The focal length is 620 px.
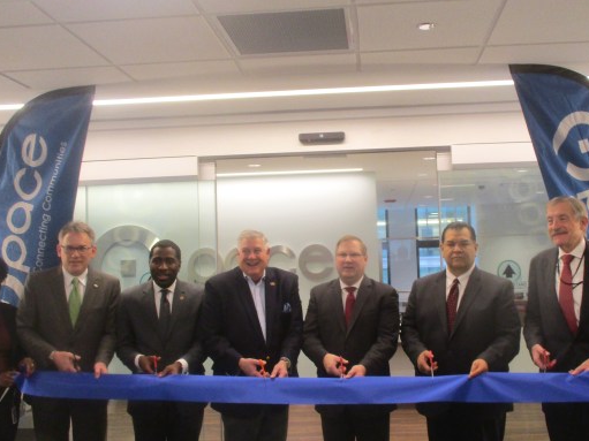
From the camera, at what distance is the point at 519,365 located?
477 centimetres

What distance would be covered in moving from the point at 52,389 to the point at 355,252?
1.79 m

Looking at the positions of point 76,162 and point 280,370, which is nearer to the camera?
point 280,370

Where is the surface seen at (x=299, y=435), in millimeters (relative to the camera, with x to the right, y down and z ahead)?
(50, 2183, 6269)

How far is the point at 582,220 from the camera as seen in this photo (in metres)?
3.01

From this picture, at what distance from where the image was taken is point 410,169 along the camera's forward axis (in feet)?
27.0

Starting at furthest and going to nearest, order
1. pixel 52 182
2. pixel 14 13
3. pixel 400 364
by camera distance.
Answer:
1. pixel 400 364
2. pixel 52 182
3. pixel 14 13

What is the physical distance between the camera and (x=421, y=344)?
320 cm

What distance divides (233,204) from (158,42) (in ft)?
12.6

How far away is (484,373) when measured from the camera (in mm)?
3002

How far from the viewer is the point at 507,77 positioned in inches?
160

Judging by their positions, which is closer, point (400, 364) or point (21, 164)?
point (21, 164)

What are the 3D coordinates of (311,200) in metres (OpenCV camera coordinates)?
(0.20, -0.22, 7.05)

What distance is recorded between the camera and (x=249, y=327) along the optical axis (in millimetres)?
3347

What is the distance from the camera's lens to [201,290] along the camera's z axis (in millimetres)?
3520

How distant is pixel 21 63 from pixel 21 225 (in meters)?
1.10

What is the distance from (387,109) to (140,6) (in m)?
2.30

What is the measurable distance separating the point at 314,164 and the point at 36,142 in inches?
134

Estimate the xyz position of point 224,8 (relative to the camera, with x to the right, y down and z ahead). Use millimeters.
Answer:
(-333, -1009, 2944)

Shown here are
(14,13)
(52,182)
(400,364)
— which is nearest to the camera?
(14,13)

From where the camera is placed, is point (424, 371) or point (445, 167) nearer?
point (424, 371)

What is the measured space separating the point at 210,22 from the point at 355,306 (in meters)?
1.64

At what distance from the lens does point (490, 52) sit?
141 inches
